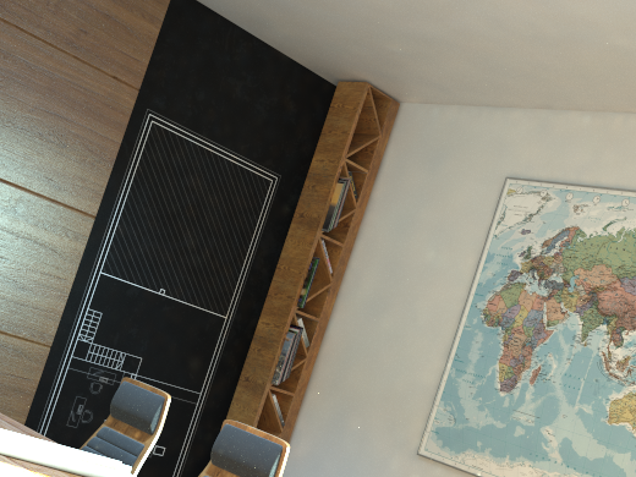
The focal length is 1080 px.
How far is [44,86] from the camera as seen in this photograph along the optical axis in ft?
23.1

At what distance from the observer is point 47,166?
7120 millimetres

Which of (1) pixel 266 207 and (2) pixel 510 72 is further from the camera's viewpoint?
(1) pixel 266 207

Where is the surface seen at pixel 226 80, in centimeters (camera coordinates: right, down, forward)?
(-68, -118, 815)

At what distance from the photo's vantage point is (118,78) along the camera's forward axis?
24.3 feet

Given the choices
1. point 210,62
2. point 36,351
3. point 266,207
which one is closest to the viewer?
point 36,351

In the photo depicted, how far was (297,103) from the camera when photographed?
8.65 meters

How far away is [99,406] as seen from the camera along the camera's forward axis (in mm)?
7739

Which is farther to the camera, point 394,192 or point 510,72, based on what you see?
point 394,192

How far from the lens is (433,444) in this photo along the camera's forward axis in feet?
24.5

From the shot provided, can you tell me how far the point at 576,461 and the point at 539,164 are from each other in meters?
2.12

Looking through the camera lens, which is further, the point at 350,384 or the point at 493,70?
the point at 350,384

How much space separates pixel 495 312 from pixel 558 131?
1.33 metres

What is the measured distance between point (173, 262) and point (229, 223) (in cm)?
58

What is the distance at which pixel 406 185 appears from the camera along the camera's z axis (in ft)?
27.7

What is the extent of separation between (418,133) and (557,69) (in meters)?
1.79

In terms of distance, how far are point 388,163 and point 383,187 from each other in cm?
20

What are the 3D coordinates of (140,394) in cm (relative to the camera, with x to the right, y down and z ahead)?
(-85, 74, 509)

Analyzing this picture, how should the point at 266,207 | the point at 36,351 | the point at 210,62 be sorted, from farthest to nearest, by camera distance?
1. the point at 266,207
2. the point at 210,62
3. the point at 36,351

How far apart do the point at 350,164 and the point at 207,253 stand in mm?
1317

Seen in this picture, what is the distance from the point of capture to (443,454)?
24.2ft

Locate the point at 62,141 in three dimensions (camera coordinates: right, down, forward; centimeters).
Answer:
(-169, -64, 718)

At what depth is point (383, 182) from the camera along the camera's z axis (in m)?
8.63
